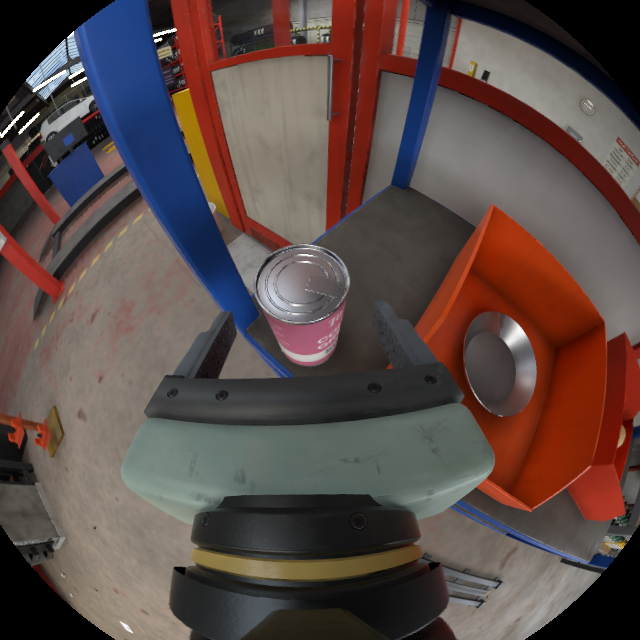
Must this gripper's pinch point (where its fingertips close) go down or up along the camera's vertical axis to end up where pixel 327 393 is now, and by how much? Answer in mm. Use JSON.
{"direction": "down", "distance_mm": 25}

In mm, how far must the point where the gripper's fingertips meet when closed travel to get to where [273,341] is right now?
130

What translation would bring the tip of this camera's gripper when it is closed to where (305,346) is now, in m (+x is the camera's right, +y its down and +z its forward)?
(0.000, 0.025, 0.034)

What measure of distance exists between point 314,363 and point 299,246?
13.5 centimetres

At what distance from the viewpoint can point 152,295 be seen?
4.348 feet

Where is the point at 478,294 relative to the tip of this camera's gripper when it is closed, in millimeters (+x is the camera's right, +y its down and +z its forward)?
(271, -40, 147)

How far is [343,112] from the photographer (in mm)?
442

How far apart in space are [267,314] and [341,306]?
0.175ft

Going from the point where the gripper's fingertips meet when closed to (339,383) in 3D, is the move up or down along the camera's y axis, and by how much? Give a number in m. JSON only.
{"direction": "down", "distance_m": 0.022}

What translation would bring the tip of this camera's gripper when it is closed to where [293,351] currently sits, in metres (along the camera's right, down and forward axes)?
(-0.013, 0.032, 0.055)

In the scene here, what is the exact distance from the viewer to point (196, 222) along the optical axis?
0.136 meters

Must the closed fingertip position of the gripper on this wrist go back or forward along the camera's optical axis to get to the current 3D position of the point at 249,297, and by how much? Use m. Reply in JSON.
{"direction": "forward", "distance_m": 0.089}

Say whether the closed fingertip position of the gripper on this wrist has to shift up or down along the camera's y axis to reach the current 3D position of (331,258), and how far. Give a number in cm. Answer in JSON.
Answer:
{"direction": "up", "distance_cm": 4.8}

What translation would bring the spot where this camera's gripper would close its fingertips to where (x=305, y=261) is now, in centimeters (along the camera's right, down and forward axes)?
(0.1, -4.5, 1.3)

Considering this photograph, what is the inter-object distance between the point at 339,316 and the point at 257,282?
2.70 inches

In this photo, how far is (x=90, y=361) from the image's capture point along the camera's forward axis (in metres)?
1.097

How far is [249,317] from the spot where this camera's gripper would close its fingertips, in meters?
0.138

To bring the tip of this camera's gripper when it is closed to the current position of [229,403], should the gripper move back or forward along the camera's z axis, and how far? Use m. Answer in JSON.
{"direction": "back", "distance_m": 0.098}

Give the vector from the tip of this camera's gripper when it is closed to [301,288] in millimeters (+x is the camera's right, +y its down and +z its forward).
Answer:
(-1, -22, 3)

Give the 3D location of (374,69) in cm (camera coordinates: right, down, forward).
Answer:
(12.6, -57.8, 28.6)
